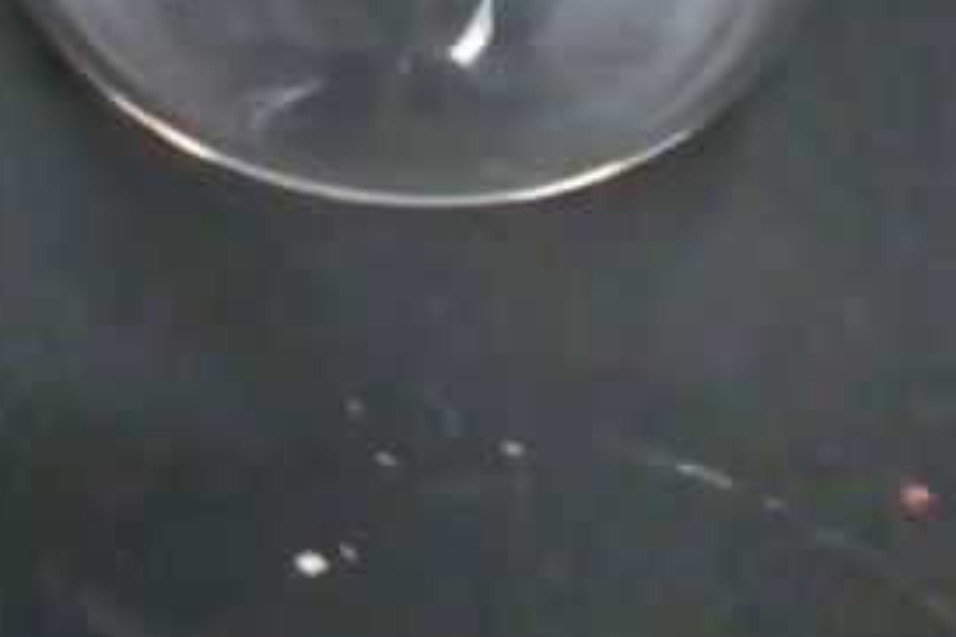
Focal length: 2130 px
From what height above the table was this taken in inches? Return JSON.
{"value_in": 4.6}
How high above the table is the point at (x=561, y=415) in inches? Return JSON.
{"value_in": 0.0}
